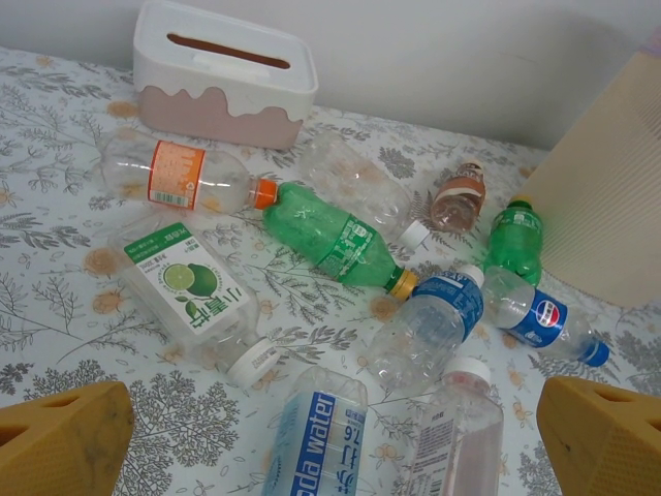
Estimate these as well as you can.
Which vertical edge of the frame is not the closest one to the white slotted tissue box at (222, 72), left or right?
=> right
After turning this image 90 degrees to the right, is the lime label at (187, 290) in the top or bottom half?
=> top
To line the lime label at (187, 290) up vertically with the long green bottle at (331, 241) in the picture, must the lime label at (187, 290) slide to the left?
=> no
